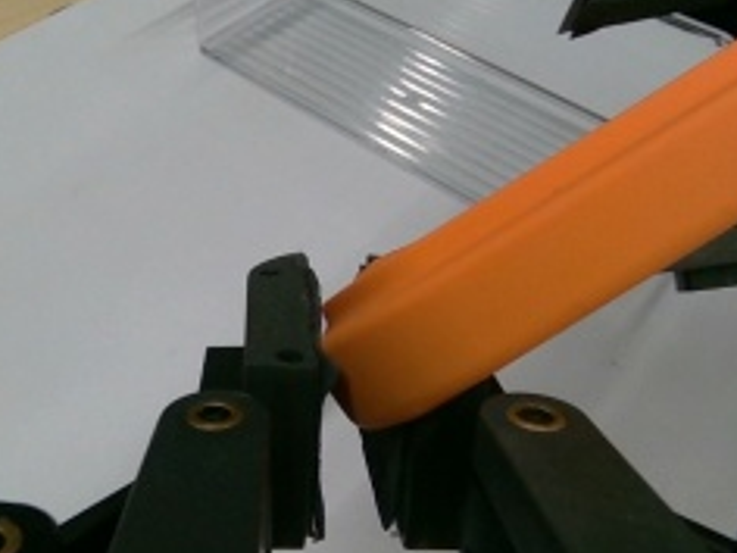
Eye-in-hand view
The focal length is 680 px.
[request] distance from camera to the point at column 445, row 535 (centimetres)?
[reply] Approximately 9 centimetres.
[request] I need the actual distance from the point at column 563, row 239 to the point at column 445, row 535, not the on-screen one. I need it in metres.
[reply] Approximately 0.04 metres.
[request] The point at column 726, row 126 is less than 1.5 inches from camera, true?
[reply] Nope.
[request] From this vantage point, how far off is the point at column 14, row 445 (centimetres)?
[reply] Approximately 24 centimetres.
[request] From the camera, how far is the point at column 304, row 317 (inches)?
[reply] Approximately 4 inches.
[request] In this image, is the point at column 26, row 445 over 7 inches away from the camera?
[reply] Yep.
